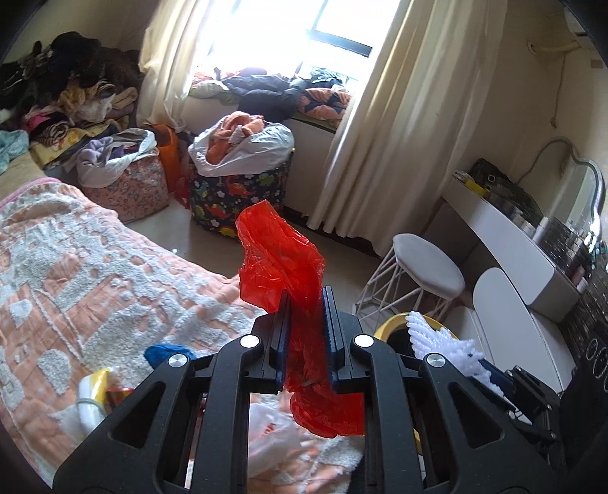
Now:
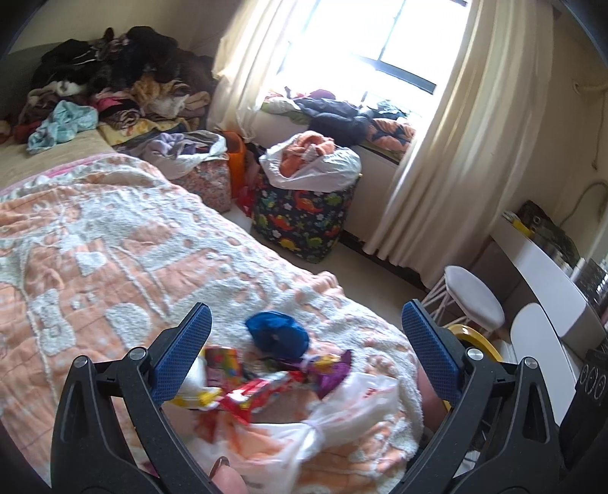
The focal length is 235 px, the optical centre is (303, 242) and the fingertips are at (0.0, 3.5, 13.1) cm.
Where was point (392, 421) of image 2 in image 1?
[320, 439]
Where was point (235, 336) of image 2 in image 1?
[141, 368]
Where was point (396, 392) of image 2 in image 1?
[291, 431]
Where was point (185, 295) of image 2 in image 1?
[93, 333]
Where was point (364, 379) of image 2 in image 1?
[264, 411]
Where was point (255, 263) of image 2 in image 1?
[158, 282]
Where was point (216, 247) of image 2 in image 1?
[119, 272]
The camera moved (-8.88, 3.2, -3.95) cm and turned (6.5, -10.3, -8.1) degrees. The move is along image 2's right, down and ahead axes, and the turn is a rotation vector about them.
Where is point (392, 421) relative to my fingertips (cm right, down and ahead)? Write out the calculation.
Same point in image 1: (320, 439)
Lens distortion: too large to triangulate
Depth ≈ 20.7 cm
Right of the camera ≈ 10.8 cm
Down from the camera ≈ 21.9 cm
Offset = (right, down, depth) - fingertips = (10.8, 21.9, 20.7) - (0.0, 3.5, 13.1) = (10.8, 18.4, 7.6) cm
If I closed now, would that point be between the fingertips? no
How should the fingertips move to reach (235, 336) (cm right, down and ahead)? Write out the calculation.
Same point in image 1: (141, 368)
Lens distortion: too large to triangulate
Depth ≈ 24.0 cm
Right of the camera ≈ -7.7 cm
Down from the camera ≈ 10.6 cm
Offset = (right, down, depth) - fingertips = (-7.7, 10.6, 24.0) - (0.0, 3.5, 13.1) = (-7.7, 7.1, 10.9) cm
If I closed now, would that point be between the fingertips? no
